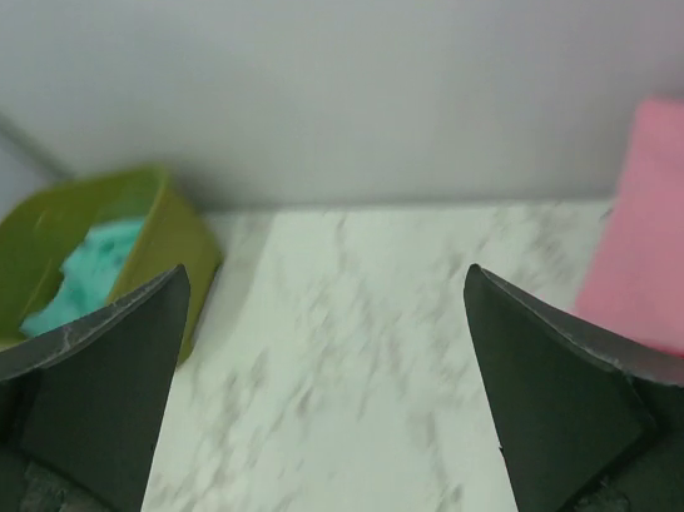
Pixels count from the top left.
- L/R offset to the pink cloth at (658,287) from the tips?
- For the pink cloth at (658,287): 233 millimetres right.
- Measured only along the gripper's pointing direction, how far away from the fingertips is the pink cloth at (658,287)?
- 100 millimetres forward.
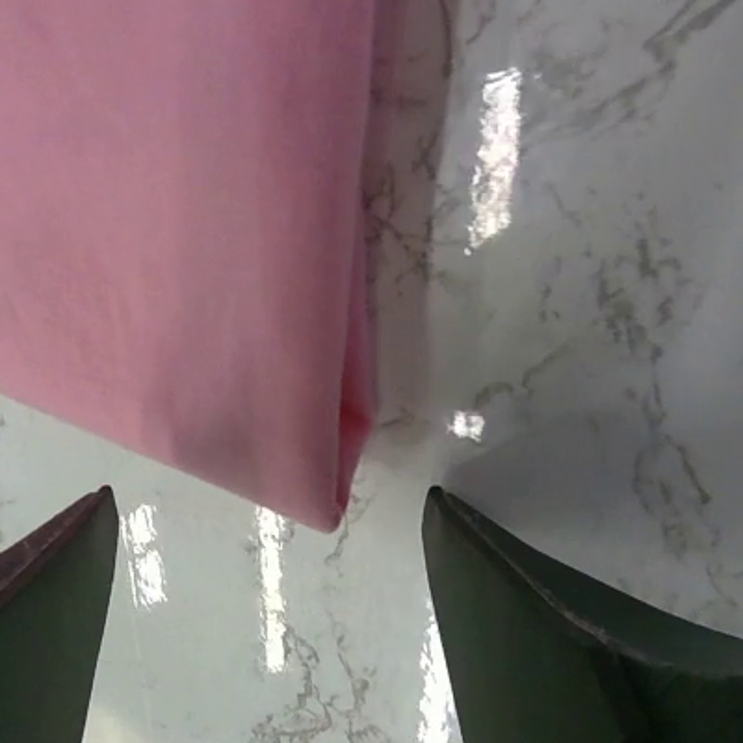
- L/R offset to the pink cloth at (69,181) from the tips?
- For the pink cloth at (69,181): 43 millimetres left.
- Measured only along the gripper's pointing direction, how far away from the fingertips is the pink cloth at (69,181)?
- 57 millimetres forward.
